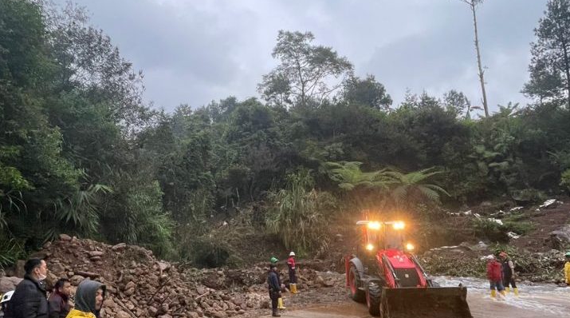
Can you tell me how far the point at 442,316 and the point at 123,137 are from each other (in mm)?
12156

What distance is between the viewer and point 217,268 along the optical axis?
16.8 metres

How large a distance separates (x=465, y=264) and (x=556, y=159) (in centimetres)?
1388

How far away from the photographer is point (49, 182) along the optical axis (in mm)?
9856

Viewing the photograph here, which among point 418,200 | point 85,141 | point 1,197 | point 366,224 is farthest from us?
point 418,200

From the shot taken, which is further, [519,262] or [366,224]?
[519,262]

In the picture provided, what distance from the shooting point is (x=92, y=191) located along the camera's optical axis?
38.4 feet

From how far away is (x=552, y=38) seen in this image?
30519 millimetres

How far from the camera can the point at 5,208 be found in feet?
30.4

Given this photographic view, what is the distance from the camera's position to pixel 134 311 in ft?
26.7

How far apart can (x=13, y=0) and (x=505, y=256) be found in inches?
562

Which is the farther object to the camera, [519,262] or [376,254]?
[519,262]

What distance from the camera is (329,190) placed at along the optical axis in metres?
24.3

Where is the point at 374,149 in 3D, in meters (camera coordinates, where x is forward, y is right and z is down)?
(27.38, 5.89, -0.57)

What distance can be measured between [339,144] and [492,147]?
33.6 feet

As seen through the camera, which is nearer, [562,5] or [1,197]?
[1,197]

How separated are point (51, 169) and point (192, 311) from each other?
4.73 meters

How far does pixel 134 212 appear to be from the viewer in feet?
43.2

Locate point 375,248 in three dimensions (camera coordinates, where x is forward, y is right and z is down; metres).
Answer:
(10.36, 2.30, 2.26)

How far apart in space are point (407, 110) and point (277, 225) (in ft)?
49.9

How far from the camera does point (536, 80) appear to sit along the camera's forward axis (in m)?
30.7

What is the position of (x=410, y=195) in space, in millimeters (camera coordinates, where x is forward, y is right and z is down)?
(22048, 6686, 1964)

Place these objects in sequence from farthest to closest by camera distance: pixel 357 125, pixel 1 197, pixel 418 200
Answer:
pixel 357 125 → pixel 418 200 → pixel 1 197
